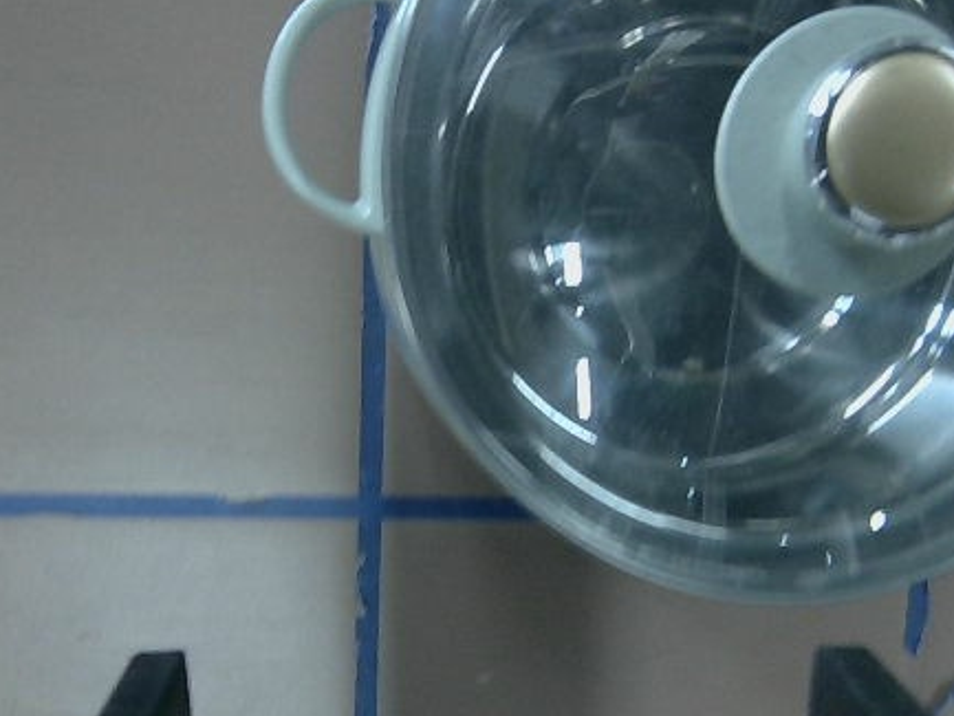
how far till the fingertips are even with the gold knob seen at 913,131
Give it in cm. 9 centimeters.
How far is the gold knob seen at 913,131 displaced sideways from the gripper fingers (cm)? Right: 9 centimeters.
